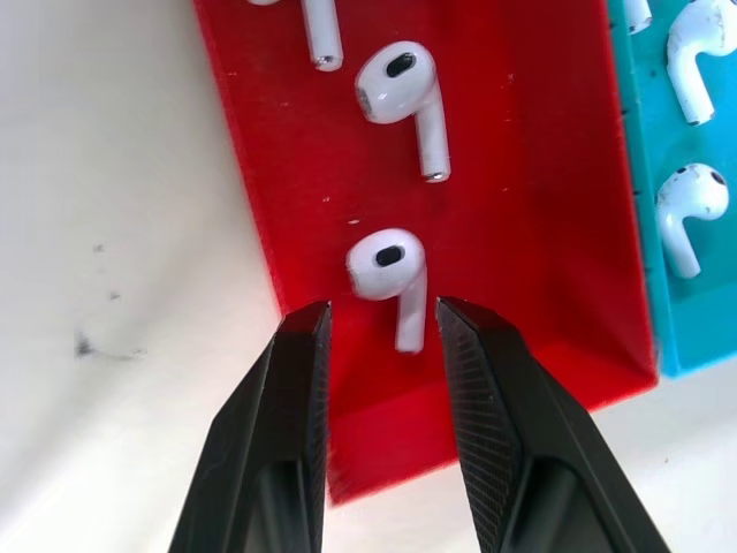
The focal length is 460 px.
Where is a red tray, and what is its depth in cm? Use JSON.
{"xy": [527, 233], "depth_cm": 13.4}
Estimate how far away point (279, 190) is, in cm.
11.7
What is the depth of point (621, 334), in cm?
11.8
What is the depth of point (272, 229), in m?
0.12
